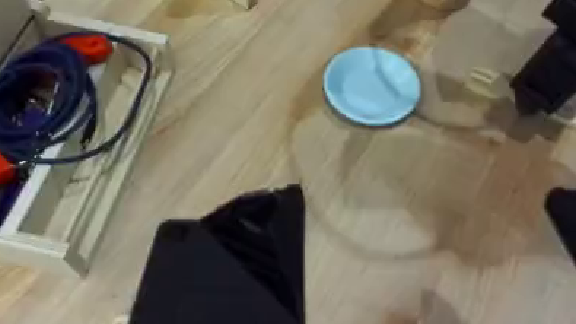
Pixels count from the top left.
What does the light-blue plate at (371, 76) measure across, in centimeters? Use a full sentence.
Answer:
A grasp on the light-blue plate at (371, 76) requires a jaw opening of about 7.9 cm.
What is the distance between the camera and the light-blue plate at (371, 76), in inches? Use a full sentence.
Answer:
Seen from the camera, the light-blue plate at (371, 76) lies at a depth of 17.6 in.
